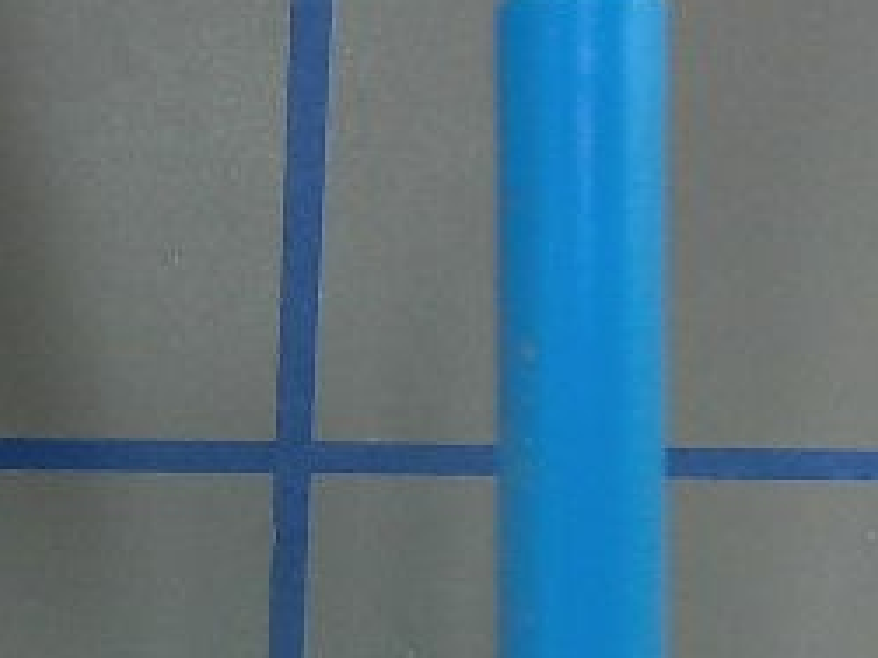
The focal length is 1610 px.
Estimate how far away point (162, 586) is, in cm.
45.6
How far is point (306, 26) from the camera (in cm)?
39.4
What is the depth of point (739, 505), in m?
0.46
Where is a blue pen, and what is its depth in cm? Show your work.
Pixel: (582, 8)
Endpoints: (501, 477), (662, 477)
Size in pixels = 662 - 501 = 161 px
Real size ~ 1.4 cm
Depth = focal length * real size / size in pixels = 1610 * 1.4 / 161 = 14.0 cm
